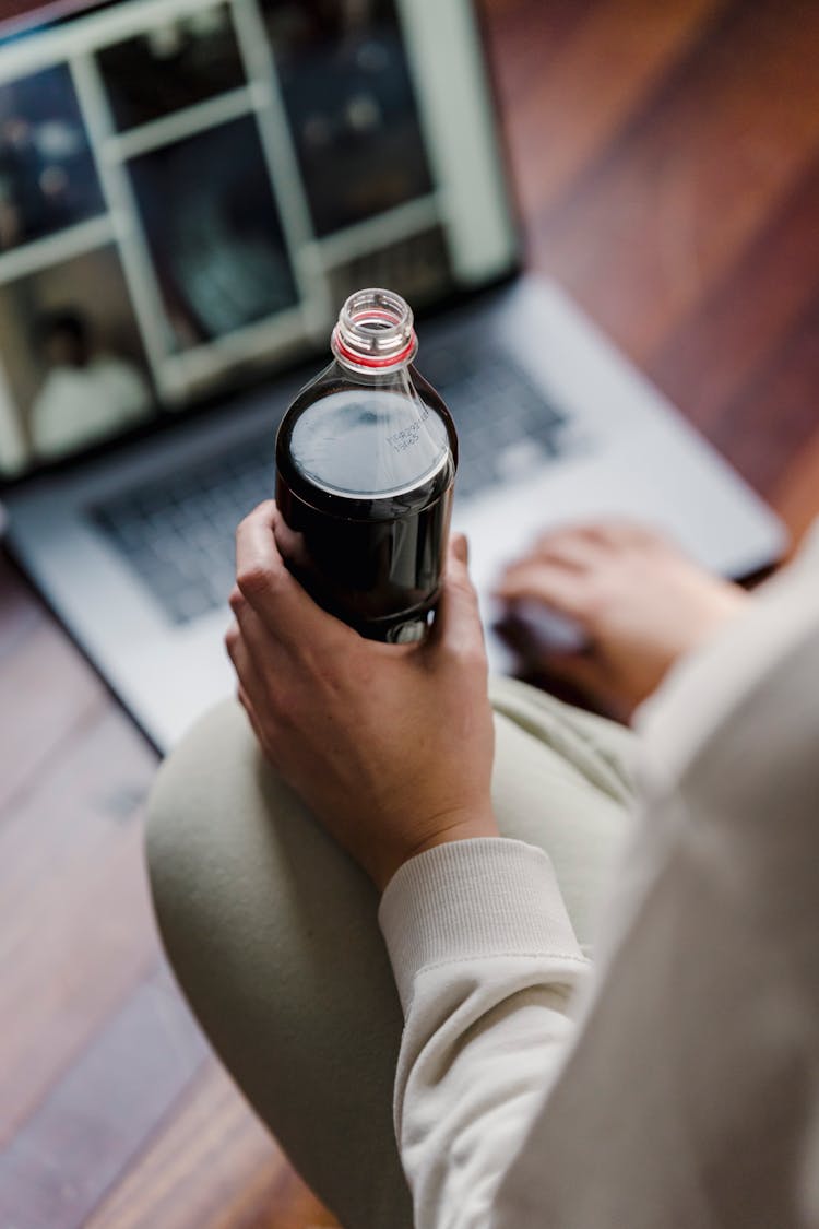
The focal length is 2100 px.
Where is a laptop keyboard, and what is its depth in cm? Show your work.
Position in the image: (244, 477)
Edge pixels: (121, 551), (542, 396)
Apparent size = sqrt((542 - 121)^2 + (551 - 396)^2) = 449 px
Actual size: about 25.8 cm
Distance from the camera = focal length * actual size / apparent size = 2100 * 25.8 / 449 = 120.7 cm
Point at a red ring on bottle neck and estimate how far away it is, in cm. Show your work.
Position in the image: (370, 361)
Edge pixels: (333, 346), (414, 353)
Apparent size = sqrt((414 - 333)^2 + (353 - 346)^2) = 81 px
Actual size: about 3.1 cm
Distance from the camera = focal length * actual size / apparent size = 2100 * 3.1 / 81 = 80.4 cm
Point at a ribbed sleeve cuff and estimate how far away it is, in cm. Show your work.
Position in the image: (474, 908)
Edge pixels: (381, 921), (560, 896)
Apparent size = sqrt((560 - 381)^2 + (921 - 896)^2) = 181 px
Actual size: about 7.2 cm
Distance from the camera = focal length * actual size / apparent size = 2100 * 7.2 / 181 = 83.5 cm
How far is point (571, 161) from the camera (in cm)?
141.3
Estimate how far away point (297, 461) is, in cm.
81.1
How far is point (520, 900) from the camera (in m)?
0.832
